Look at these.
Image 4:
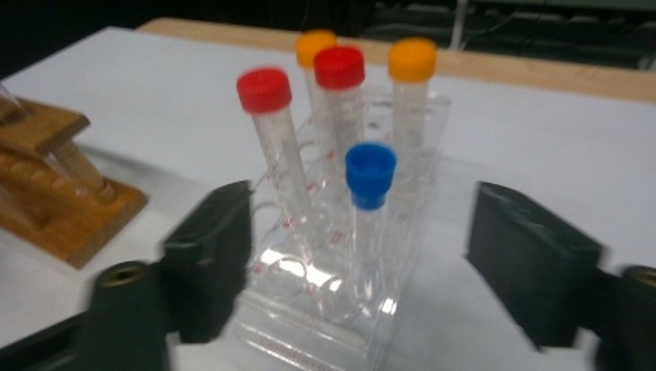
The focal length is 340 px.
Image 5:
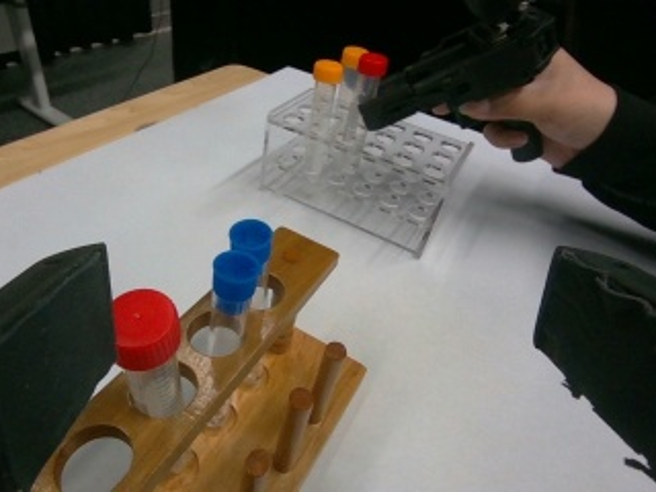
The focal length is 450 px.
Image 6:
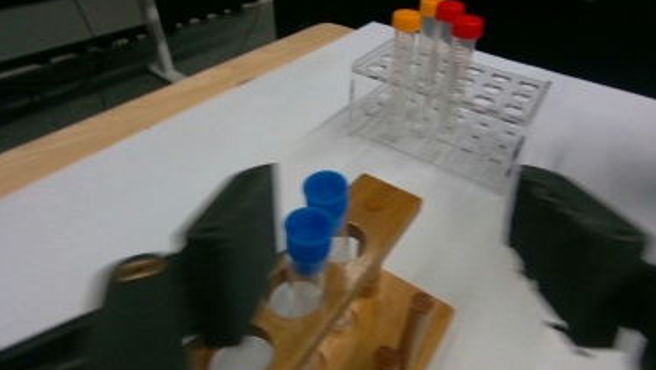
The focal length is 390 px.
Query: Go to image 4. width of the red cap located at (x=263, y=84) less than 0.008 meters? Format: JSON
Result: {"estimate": false}
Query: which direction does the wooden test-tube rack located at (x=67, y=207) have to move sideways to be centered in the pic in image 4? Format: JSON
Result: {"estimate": "right"}
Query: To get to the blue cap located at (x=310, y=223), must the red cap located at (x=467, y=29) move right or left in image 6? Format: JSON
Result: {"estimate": "left"}
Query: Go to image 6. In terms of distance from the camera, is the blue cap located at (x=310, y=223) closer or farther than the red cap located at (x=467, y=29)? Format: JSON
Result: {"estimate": "closer"}
